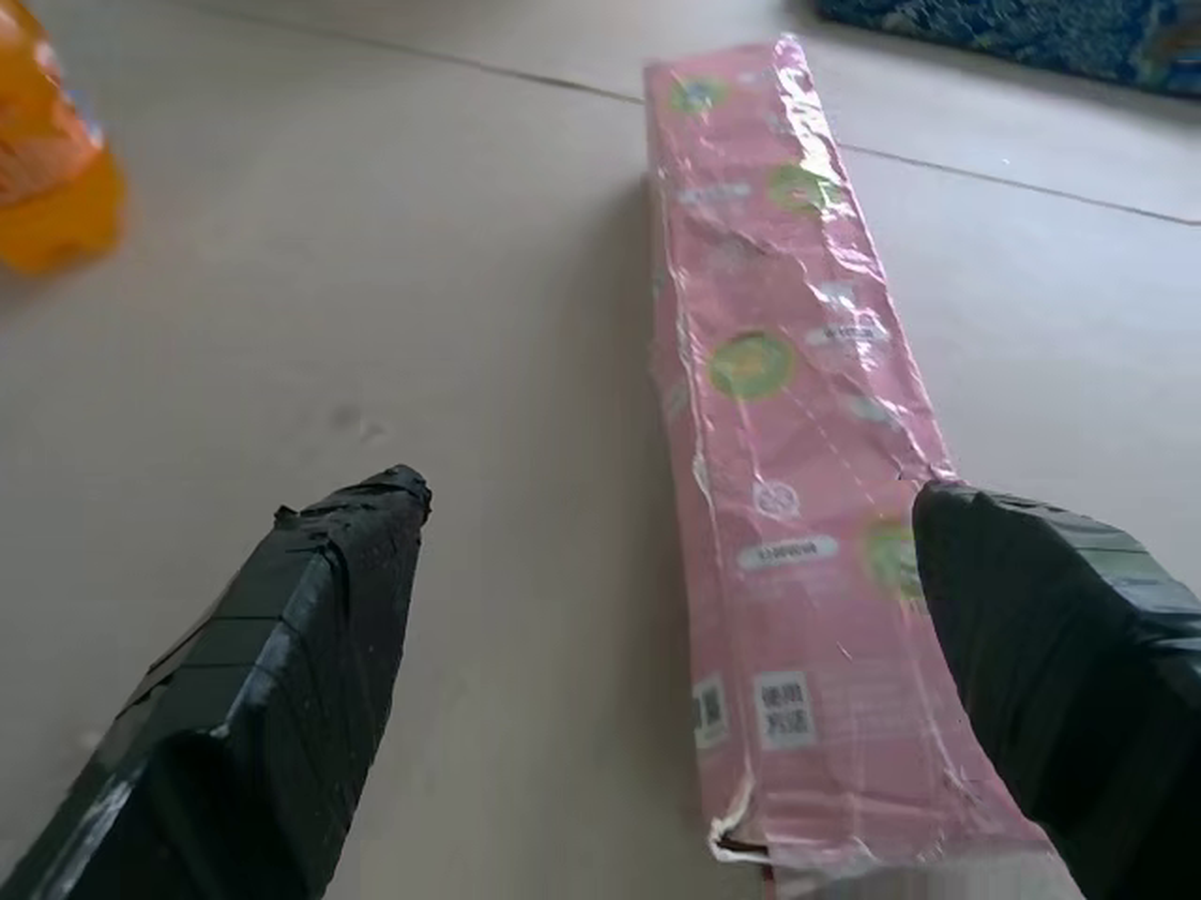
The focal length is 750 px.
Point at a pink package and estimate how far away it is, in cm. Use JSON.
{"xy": [845, 767], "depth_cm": 13.4}
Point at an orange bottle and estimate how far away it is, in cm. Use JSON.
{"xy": [60, 177], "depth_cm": 24.8}
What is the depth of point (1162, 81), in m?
0.345
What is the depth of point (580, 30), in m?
0.375
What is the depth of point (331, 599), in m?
0.071
